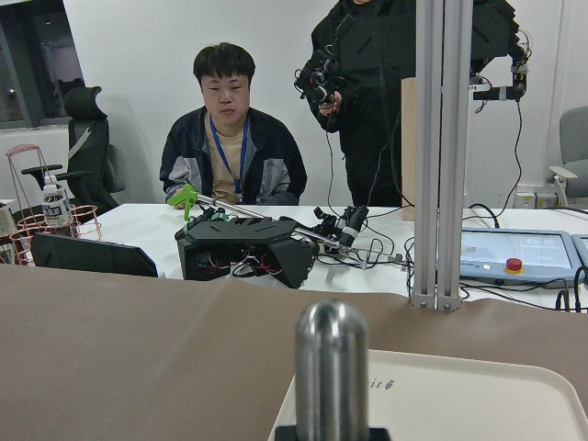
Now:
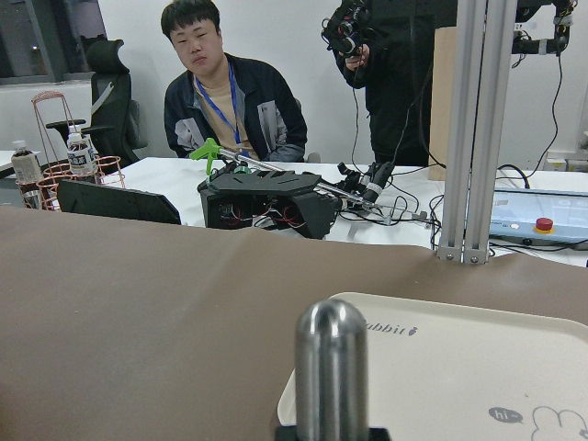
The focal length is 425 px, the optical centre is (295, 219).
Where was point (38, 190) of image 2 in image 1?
[11, 243]
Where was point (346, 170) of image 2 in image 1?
[322, 214]
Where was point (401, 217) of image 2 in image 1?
[378, 260]
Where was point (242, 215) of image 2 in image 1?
[220, 263]
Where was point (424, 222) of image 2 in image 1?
[399, 265]
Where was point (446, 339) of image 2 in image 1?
[422, 392]
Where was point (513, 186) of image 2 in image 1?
[484, 225]
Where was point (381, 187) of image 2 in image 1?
[357, 231]
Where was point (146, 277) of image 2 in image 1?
[121, 336]
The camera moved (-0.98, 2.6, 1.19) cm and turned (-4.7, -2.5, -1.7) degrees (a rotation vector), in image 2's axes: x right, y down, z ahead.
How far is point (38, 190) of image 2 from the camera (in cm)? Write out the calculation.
Same point in image 1: (11, 243)
Lens distortion: small
Corrected for the turn = (11, 243) rotated by (4.7, 2.5, 1.7) degrees = (37, 200)
Parallax in y = 200 - 190 = 10 px
Pixels from centre = 200 - 219 = -19 px
Depth = (focal length * move down - pixels from centre * move ahead) / parallax = (425 * 2.6 - (-19) * 1.19) / 10 = (1105 - (-22.61)) / 10 = 1127.61 / 10 = 112.8 cm
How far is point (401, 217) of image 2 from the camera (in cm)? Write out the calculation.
Same point in image 1: (378, 260)
Lens distortion: small
Corrected for the turn = (378, 260) rotated by (4.7, 2.5, 1.7) degrees = (396, 228)
Parallax in y = 228 - 217 = 11 px
Pixels from centre = 228 - 219 = 9 px
Depth = (focal length * move down - pixels from centre * move ahead) / parallax = (425 * 2.6 - 9 * 1.19) / 11 = (1105 - 10.71) / 11 = 1094.29 / 11 = 99.5 cm
